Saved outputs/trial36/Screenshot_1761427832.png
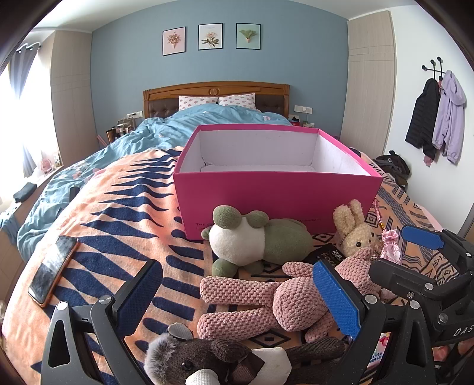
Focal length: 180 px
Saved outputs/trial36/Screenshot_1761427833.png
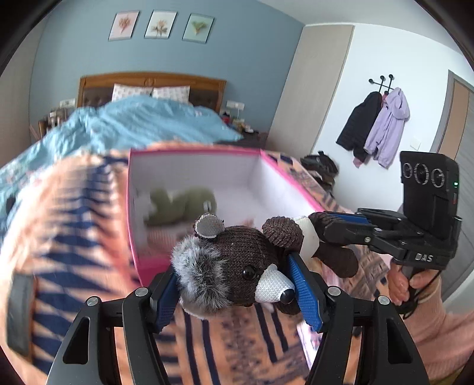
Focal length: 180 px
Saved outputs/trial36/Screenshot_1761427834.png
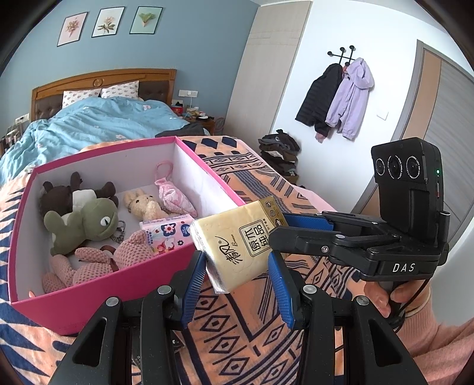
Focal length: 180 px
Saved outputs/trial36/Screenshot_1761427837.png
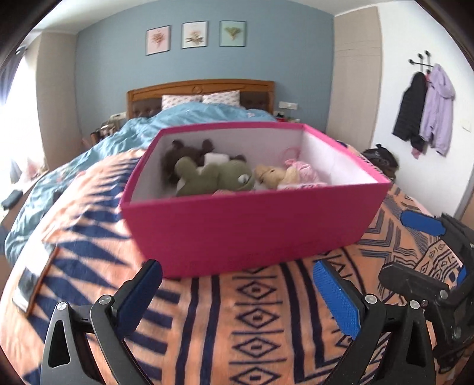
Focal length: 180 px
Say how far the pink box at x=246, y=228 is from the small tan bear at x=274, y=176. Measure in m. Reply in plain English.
Around 0.165 m.
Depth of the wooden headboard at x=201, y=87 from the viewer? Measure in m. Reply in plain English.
It's about 1.730 m away.
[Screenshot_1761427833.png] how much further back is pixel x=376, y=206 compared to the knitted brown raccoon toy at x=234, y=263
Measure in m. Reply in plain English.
It's 1.170 m farther away.
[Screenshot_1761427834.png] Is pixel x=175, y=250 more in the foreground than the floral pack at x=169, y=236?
yes
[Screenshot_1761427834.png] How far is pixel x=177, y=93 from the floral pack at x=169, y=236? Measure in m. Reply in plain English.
It comes to 2.200 m.
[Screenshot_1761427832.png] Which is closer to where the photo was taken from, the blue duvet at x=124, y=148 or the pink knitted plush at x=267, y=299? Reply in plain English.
The pink knitted plush.
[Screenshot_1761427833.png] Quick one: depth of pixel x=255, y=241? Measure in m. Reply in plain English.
About 0.103 m.
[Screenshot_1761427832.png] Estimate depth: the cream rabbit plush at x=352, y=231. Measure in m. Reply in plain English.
That's 0.194 m.
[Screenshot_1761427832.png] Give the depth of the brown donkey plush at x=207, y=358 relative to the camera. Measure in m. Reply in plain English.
Depth: 0.095 m.
